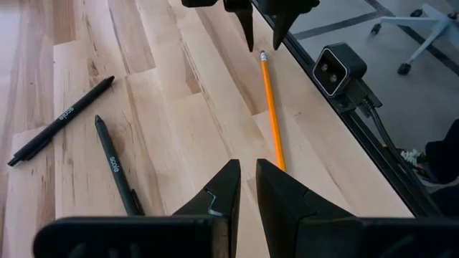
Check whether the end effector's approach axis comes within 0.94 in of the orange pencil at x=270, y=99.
No.
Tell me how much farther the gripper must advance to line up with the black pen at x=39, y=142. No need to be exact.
13 cm.
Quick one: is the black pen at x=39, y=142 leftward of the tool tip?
Yes.
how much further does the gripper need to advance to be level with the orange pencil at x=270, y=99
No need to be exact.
18 cm.
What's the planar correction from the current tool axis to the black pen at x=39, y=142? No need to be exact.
22 cm left, 4 cm down.
